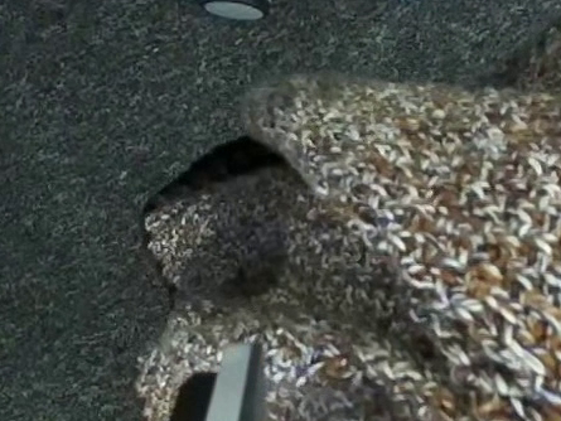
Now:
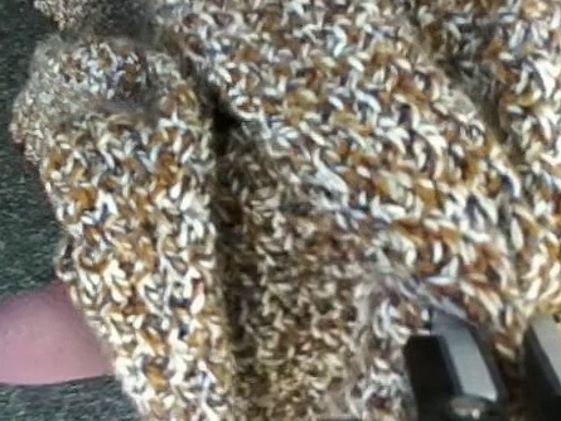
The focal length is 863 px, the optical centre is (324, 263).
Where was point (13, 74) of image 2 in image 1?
[78, 366]
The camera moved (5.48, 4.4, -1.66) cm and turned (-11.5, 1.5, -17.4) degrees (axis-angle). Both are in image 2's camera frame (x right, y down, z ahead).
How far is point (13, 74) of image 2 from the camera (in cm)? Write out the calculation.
Match in image 1: (78, 366)
Lens distortion: small
With the camera's turn undone = (78, 366) rotated by (11.5, -1.5, 17.4) degrees = (59, 112)
Disparity in x = 59 − 13 = 46 px
Pixels from centre = 59 − 324 = -265 px
Depth = (focal length × move right − pixels from centre × move ahead) / disparity = (863 × 5.48 − (-265) × (-1.66)) / 46 = (4729.24 − 439.9) / 46 = 4289.34 / 46 = 93.2 cm
